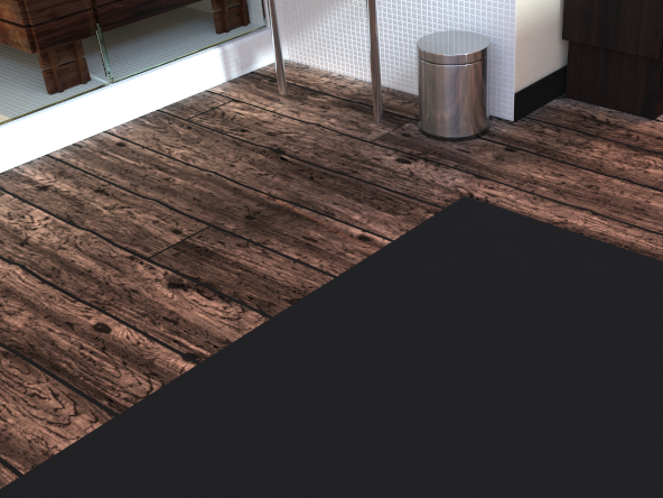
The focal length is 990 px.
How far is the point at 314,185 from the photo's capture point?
2.78m

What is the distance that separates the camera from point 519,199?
2.63 metres

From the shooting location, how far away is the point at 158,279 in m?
2.42

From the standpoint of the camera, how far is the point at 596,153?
2837 mm

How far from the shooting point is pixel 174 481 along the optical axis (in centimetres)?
71

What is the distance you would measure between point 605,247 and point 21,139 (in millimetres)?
2410

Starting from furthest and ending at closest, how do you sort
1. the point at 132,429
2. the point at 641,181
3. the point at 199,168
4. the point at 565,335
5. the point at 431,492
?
the point at 199,168 → the point at 641,181 → the point at 565,335 → the point at 132,429 → the point at 431,492

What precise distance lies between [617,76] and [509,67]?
35cm

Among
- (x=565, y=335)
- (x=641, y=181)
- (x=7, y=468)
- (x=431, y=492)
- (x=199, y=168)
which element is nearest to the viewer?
(x=431, y=492)

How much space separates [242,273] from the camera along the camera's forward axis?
7.93 ft

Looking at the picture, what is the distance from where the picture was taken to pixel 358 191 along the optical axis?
108 inches

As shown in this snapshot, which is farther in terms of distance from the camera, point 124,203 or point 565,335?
point 124,203

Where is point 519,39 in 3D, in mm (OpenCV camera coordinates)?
(562, -626, 2931)

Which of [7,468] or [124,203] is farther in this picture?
[124,203]

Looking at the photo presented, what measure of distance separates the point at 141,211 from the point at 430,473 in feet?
6.98

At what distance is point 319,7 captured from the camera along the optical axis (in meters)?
3.42

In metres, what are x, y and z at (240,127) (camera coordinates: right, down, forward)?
(-0.29, -0.39, 3.16)

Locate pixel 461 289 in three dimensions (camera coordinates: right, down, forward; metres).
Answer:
(0.12, 0.04, 0.88)

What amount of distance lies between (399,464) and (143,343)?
157cm

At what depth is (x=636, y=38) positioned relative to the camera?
290 cm

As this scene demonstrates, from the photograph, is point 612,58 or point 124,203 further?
point 612,58

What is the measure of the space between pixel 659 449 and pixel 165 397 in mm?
373

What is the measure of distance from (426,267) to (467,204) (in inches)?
5.0
